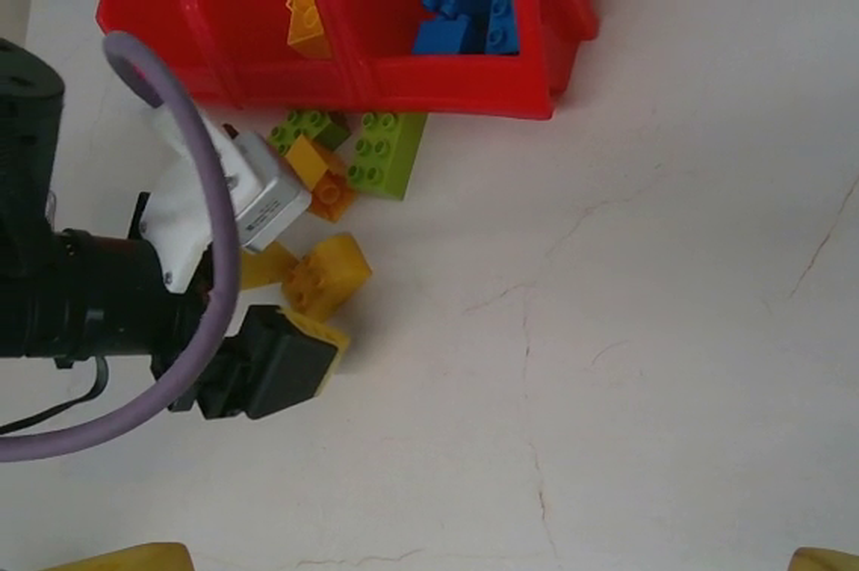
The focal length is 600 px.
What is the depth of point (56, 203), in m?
0.60
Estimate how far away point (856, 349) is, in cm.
23.1
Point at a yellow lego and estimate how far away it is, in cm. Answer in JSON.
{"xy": [334, 271], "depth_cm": 35.3}
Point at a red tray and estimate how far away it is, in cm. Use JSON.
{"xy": [227, 49], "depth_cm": 36.6}
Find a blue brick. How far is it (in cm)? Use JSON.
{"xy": [442, 37], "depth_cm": 31.3}
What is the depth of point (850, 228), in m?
0.24
